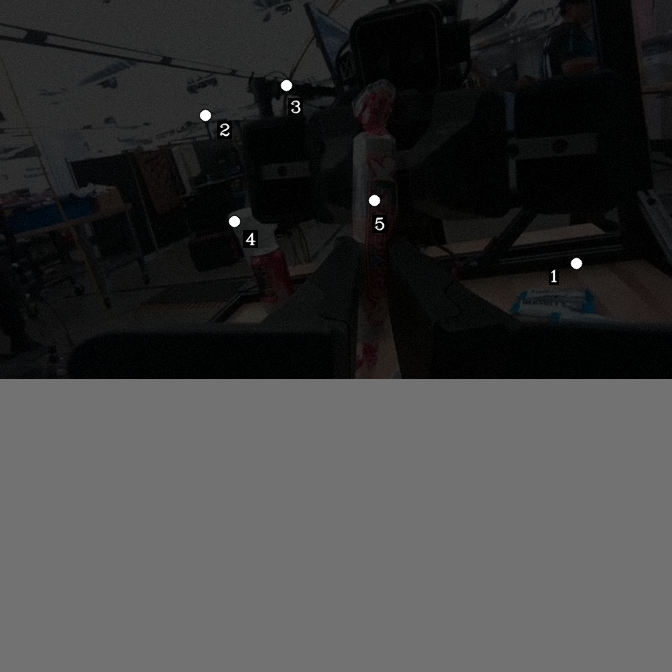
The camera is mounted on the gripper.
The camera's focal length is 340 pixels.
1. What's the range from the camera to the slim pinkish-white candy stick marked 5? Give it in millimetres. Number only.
104
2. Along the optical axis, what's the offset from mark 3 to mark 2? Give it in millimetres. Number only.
3905
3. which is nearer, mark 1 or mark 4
mark 1
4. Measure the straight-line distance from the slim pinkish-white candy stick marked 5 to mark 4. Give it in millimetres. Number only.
3783
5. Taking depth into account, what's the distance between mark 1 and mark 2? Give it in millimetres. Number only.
5217
